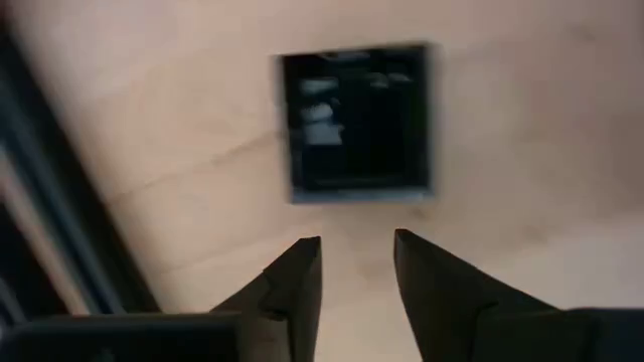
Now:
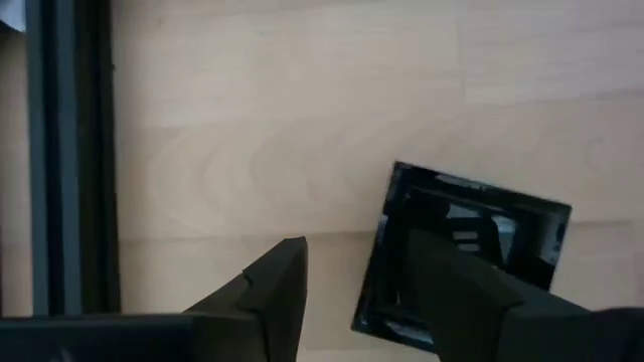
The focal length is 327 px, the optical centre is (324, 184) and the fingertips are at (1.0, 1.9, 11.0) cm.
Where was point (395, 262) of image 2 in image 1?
[306, 143]
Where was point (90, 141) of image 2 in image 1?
[45, 128]
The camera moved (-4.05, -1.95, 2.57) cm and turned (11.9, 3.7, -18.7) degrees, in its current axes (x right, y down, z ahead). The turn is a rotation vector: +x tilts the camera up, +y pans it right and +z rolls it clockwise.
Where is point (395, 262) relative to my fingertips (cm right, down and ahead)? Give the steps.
Same point in image 1: (306, 143)
Lens distortion: small
Corrected for the turn = (306, 143) rotated by (-11.9, -3.7, 18.7) degrees = (288, 203)
Shift in x = 288 - 395 = -107 px
Pixels from centre = 288 - 324 = -36 px
Depth = (focal length * move right - pixels from centre * move ahead) / shift = (327 * (-4.05) - (-36) * 2.57) / (-107) = (-1324.35 - (-92.52)) / (-107) = -1231.83 / (-107) = 11.5 cm
Right of the camera = (x - centre x) * depth / focal length = (395 - 324) * 11.5 / 327 = 2.5 cm
Down from the camera = (y - centre y) * depth / focal length = (262 - 184) * 11.5 / 327 = 2.7 cm
Offset = (right, down, depth) - fingertips = (2.5, 2.7, 11.5) - (1.0, 1.9, 11.0) = (1.5, 0.8, 0.5) cm
Is that point where the fingertips would close? maybe
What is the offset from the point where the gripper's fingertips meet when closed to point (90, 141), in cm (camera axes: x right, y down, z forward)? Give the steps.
Same point in image 1: (45, 128)
Lens distortion: small
Corrected for the turn = (45, 128) rotated by (-11.9, -3.7, 18.7) degrees = (43, 103)
Shift in x = 43 - 90 = -47 px
Pixels from centre = 43 - 324 = -281 px
Depth = (focal length * move right - pixels from centre * move ahead) / shift = (327 * (-4.05) - (-281) * 2.57) / (-47) = (-1324.35 - (-722.17)) / (-47) = -602.18 / (-47) = 12.8 cm
Right of the camera = (x - centre x) * depth / focal length = (90 - 324) * 12.8 / 327 = -9.2 cm
Down from the camera = (y - centre y) * depth / focal length = (141 - 184) * 12.8 / 327 = -1.7 cm
Offset = (right, down, depth) - fingertips = (-9.2, -1.7, 12.8) - (1.0, 1.9, 11.0) = (-10.2, -3.6, 1.8) cm
Is that point where the fingertips would close? no
